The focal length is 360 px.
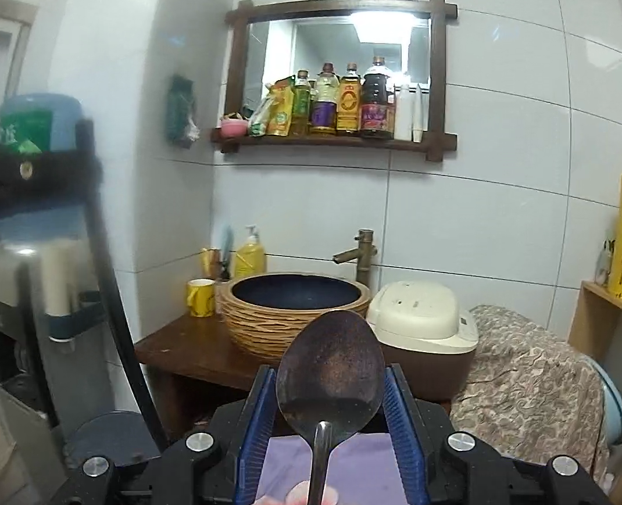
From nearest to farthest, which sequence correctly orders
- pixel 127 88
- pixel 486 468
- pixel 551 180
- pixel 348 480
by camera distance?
pixel 486 468 < pixel 348 480 < pixel 127 88 < pixel 551 180

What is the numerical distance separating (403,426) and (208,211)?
119.7 centimetres

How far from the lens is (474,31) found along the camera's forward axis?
3.000 ft

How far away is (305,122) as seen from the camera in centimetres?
102.7

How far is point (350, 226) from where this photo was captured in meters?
1.11

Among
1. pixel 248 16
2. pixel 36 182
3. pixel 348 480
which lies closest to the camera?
pixel 36 182

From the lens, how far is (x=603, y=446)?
1.809 feet

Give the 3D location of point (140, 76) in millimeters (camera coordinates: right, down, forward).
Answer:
(-444, -464, 772)

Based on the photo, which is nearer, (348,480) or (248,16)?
(348,480)

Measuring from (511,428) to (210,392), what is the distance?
0.86 m

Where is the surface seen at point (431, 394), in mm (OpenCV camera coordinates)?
(238, 278, 638)

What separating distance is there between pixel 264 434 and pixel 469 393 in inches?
27.98

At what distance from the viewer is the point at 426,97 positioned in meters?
0.98

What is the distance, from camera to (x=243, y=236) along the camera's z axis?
47.42 inches

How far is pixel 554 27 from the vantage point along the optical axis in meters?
0.83

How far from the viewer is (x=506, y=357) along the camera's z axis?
66.4 cm

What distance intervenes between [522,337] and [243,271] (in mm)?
833

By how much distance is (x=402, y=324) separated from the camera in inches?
24.47

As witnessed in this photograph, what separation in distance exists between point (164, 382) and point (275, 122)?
31.63 inches

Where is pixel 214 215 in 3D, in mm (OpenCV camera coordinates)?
(-340, -134, 1224)

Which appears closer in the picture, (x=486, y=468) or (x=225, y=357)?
(x=486, y=468)

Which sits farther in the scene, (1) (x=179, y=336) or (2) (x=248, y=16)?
(2) (x=248, y=16)

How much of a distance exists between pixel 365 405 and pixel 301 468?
414 mm
